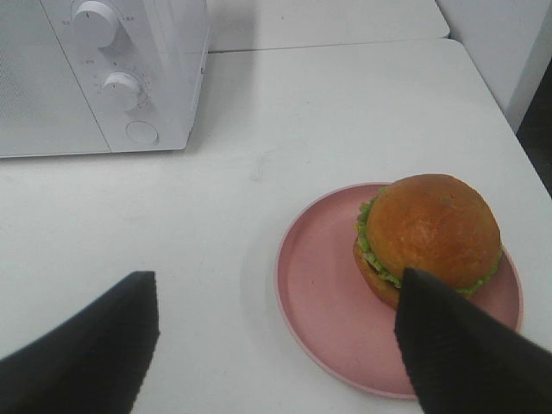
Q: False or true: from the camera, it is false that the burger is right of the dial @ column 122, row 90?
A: false
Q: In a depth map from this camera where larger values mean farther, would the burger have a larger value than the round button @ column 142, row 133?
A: no
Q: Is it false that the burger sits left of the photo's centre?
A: yes
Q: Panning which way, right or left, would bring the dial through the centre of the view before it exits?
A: left
